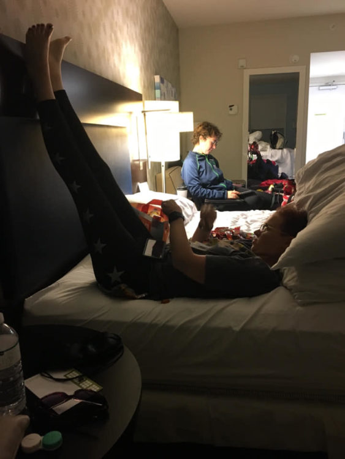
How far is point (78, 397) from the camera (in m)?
0.735
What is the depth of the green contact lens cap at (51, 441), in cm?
63.3
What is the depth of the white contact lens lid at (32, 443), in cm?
62.1
